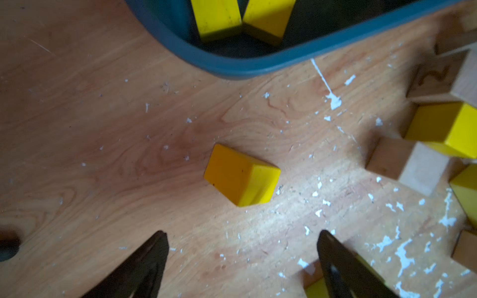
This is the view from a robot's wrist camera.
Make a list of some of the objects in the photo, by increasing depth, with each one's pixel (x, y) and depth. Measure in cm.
yellow block: [245, 180]; 11.0 cm
yellow block: [215, 19]; 11.0 cm
yellow block: [267, 21]; 11.1 cm
wooden block: [415, 165]; 11.7 cm

